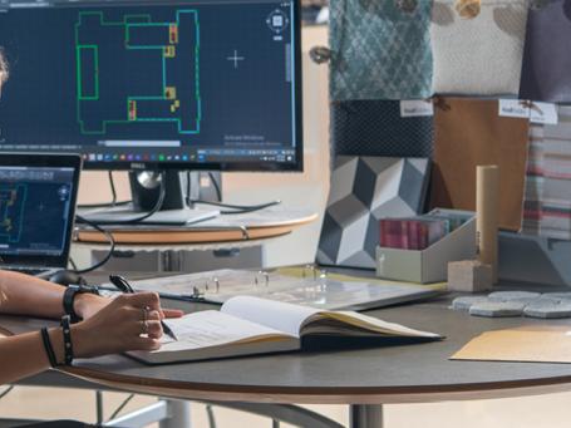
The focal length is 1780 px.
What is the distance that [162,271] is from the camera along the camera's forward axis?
8.95 feet

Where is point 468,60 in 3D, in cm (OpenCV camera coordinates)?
(25, -21, 249)

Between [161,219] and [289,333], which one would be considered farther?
[161,219]

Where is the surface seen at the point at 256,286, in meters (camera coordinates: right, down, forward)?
(-0.04, 0.09, 2.33)

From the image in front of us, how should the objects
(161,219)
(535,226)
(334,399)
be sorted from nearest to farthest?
(334,399) → (535,226) → (161,219)

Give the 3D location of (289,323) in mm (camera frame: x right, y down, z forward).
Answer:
(4, 119, 1944)

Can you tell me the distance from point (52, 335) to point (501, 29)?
91cm

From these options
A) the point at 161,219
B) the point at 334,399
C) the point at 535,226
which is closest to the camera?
the point at 334,399

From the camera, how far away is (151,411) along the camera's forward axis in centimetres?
316

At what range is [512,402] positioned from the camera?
4.20m

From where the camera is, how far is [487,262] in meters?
2.38

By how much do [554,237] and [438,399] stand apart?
2.18 ft

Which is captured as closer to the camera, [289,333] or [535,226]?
[289,333]

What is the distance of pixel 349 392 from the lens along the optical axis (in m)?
1.75

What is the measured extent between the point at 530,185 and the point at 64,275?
0.63 meters

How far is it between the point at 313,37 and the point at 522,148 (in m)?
1.70

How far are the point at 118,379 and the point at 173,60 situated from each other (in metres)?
1.18

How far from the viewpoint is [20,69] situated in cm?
298

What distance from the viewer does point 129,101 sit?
2.93 m

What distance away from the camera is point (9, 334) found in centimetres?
209

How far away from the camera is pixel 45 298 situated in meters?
2.18

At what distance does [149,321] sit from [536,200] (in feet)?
2.60

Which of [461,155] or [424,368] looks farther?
[461,155]
